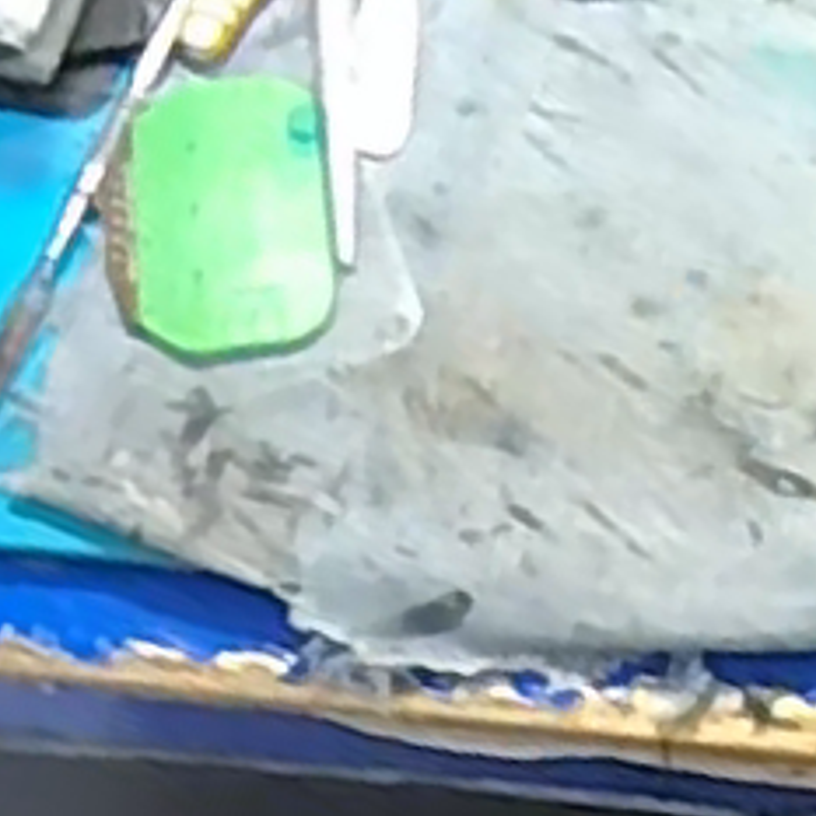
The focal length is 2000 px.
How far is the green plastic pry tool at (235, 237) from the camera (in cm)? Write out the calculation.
Edge pixels: (220, 76), (220, 363)
True span parallel to the image plane: about 5.3 cm
Span in pixels = 363 - 76 = 287 px
Depth = focal length * true span / span in pixels = 2000 * 5.3 / 287 = 36.9 cm
